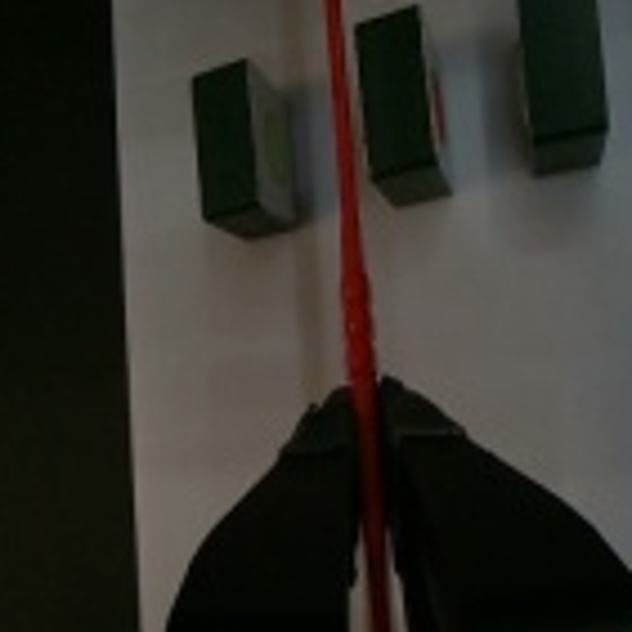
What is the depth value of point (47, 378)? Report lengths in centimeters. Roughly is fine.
30 cm from the camera.
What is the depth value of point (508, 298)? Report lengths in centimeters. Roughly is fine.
23 cm from the camera.
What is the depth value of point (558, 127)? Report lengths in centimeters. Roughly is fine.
19 cm from the camera.
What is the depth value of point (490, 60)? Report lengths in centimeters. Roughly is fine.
24 cm from the camera.
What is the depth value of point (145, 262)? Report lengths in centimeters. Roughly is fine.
29 cm from the camera.
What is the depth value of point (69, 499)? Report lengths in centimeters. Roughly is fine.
29 cm from the camera.
